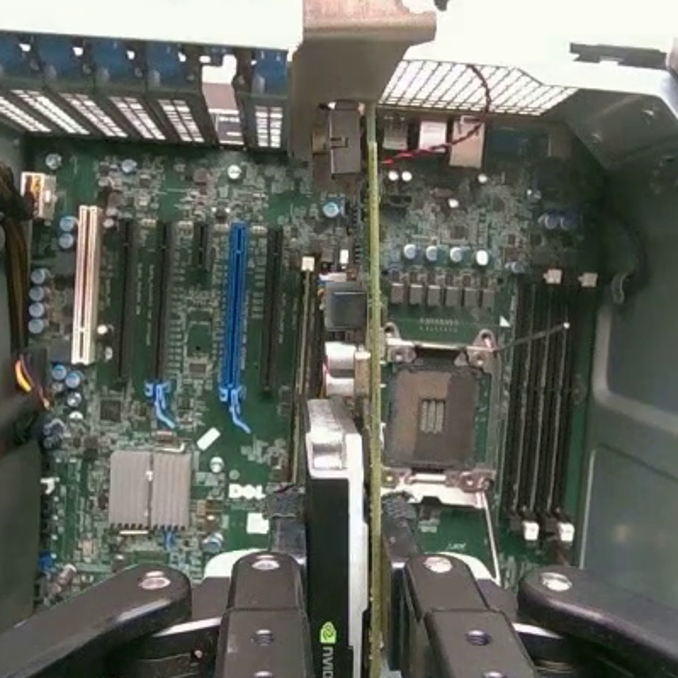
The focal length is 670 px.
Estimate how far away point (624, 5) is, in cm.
39.7
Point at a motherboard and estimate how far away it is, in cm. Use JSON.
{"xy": [201, 289], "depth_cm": 37.6}
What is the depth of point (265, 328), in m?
0.374
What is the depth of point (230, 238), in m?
0.371
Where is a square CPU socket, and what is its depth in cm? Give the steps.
Position in the image: (434, 395)
Endpoints: (429, 468), (435, 363)
Size in pixels = sqrt((435 - 429)^2 + (468 - 363)^2) = 105 px
Real size ≈ 6.0 cm
Depth = focal length * real size / size in pixels = 670 * 6.0 / 105 = 38.3 cm
